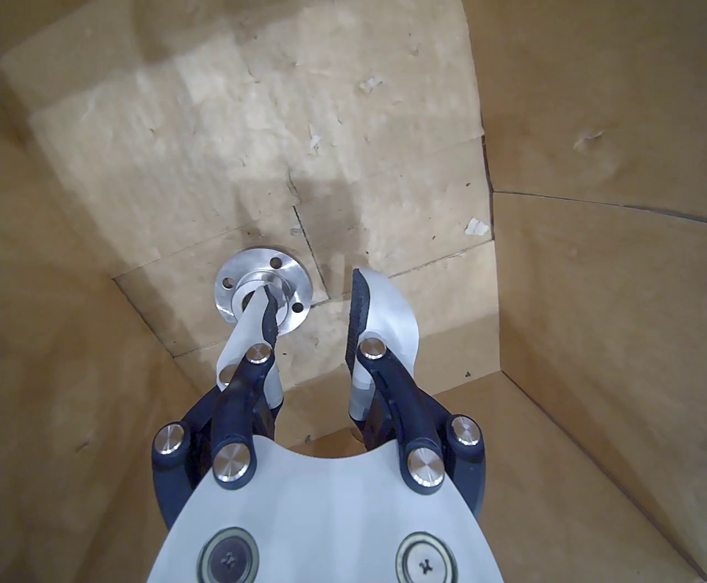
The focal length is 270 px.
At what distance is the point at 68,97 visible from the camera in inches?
4.31

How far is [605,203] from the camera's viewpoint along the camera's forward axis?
0.09 m

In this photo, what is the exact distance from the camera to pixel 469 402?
0.644 ft

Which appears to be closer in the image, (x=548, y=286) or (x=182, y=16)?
(x=182, y=16)

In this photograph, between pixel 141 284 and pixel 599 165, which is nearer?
pixel 599 165

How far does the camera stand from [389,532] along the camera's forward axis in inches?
1.94

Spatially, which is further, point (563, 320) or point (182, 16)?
point (563, 320)

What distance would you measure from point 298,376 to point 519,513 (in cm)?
15.1

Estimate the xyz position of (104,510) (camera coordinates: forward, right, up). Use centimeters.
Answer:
(10.0, -8.9, -8.8)

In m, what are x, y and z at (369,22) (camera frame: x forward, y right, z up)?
(0.111, 0.018, 0.121)

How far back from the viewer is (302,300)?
0.16m

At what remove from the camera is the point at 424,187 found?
0.478ft

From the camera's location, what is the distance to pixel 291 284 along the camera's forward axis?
15.4 cm

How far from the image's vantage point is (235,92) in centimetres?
11.8

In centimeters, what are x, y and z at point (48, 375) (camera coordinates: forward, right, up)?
(9.9, -10.9, -3.3)

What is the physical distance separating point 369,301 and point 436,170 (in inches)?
3.66

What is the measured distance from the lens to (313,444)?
0.692 ft

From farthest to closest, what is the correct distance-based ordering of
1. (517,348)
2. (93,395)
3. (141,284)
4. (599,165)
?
1. (517,348)
2. (141,284)
3. (93,395)
4. (599,165)

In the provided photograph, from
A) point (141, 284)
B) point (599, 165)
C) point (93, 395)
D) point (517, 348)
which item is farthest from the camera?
point (517, 348)

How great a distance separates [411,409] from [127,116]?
166 mm

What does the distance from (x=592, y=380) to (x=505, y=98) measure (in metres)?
0.14

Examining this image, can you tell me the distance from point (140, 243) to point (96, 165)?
0.133 feet
